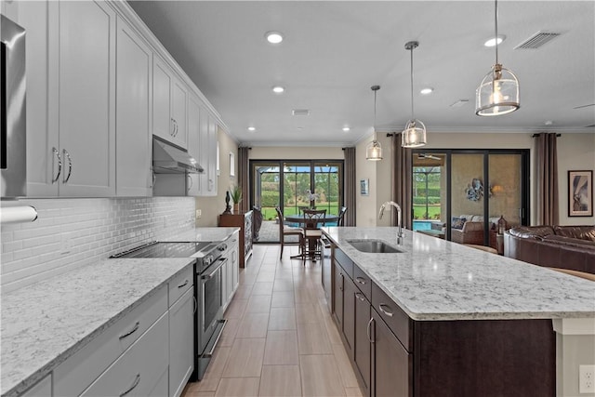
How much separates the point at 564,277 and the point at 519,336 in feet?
2.33

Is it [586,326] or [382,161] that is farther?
[382,161]

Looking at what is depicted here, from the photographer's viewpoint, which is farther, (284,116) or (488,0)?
(284,116)

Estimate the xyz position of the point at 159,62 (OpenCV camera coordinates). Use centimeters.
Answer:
(-107, -105, 228)

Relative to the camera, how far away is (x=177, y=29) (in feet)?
8.05

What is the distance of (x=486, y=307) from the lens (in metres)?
1.18

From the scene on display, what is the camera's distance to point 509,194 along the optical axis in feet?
21.1

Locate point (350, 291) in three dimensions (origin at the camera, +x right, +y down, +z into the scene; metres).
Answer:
(0.41, 0.73, 2.30)

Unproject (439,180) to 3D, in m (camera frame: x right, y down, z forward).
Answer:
(3.07, -0.38, 6.38)

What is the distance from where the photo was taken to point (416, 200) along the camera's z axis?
6344 mm

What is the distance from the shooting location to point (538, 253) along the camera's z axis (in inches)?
148

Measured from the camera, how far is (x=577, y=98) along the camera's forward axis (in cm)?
435

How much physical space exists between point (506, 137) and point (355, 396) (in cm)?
648

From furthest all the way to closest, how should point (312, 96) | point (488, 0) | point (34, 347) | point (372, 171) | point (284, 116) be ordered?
1. point (372, 171)
2. point (284, 116)
3. point (312, 96)
4. point (488, 0)
5. point (34, 347)

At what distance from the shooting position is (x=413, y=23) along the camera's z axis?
2379mm

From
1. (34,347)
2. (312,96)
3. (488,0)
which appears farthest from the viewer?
(312,96)

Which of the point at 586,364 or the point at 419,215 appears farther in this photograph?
the point at 419,215

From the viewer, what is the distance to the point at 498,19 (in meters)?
2.35

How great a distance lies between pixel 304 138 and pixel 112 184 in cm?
605

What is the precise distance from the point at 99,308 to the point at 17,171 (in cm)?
60

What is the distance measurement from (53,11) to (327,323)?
3.16 m

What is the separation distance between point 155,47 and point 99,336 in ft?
6.51

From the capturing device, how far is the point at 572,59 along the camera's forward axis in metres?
3.10
